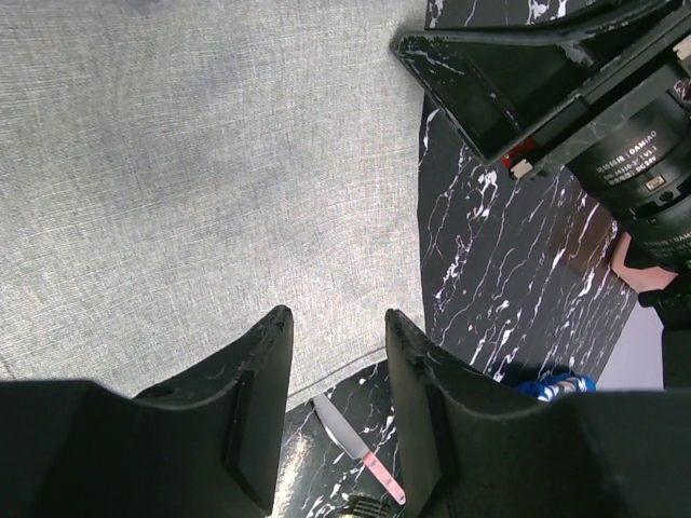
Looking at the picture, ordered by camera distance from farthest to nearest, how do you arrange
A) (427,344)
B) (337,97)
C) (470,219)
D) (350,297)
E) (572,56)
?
(470,219)
(350,297)
(337,97)
(572,56)
(427,344)

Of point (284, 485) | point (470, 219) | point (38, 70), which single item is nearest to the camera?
point (38, 70)

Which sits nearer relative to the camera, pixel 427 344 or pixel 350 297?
pixel 427 344

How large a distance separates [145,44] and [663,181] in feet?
0.819

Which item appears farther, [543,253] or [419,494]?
[543,253]

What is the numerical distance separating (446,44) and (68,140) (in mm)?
178

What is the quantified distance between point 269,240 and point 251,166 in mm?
43

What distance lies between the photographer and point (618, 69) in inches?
7.03

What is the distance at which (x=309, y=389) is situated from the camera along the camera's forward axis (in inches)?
11.79

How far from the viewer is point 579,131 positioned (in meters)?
0.198

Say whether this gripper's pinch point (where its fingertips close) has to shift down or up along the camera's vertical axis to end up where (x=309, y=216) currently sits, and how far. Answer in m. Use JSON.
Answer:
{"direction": "up", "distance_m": 0.047}

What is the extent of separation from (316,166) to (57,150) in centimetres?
12.3

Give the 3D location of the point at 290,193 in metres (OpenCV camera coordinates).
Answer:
(-0.031, -0.039, 0.236)

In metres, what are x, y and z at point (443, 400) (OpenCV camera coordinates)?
(0.016, 0.023, 0.070)

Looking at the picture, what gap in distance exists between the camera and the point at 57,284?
0.182 metres

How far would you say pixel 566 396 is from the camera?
3.5cm

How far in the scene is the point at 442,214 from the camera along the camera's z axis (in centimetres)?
32.7

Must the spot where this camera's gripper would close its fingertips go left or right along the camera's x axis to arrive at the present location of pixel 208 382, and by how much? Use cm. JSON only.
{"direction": "left", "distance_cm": 2.4}

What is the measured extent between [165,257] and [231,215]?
39mm

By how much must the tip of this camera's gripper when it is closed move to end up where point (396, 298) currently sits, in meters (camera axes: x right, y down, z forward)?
(0.040, 0.008, 0.174)

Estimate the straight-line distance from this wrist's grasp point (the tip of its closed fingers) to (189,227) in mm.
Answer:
105

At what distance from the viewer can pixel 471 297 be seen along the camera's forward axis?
395mm

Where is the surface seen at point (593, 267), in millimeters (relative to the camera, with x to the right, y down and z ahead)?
(331, 6, 561)

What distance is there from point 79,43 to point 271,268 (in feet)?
0.447

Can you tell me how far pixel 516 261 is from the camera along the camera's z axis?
0.424 meters

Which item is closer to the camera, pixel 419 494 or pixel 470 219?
pixel 419 494

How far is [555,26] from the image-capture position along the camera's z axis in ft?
0.667
